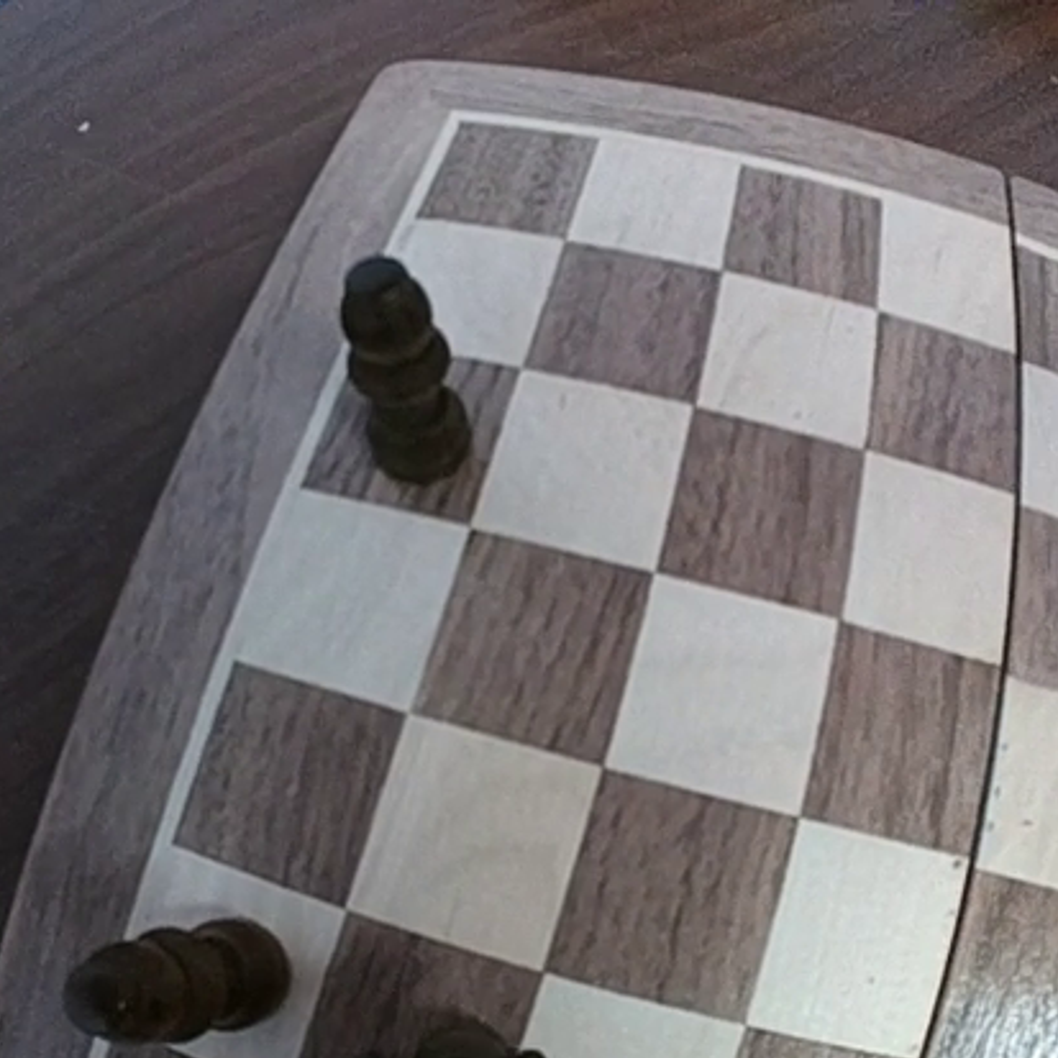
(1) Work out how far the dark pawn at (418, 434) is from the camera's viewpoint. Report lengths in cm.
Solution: 12.7 centimetres
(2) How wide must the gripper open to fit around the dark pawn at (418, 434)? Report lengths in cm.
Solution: 1.4 centimetres
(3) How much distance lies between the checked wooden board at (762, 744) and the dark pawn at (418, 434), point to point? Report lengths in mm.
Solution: 68 millimetres
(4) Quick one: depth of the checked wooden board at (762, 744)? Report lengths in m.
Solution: 0.119 metres
